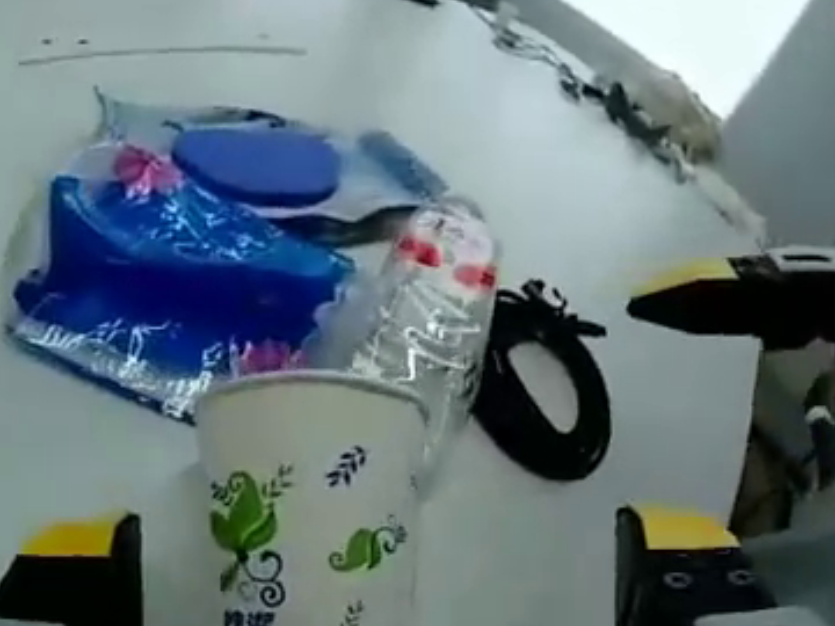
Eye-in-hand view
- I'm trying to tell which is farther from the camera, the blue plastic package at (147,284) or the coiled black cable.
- the coiled black cable
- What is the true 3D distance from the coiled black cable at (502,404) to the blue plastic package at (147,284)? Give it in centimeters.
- 17.0 cm
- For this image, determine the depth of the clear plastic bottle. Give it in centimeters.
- 18.7 cm
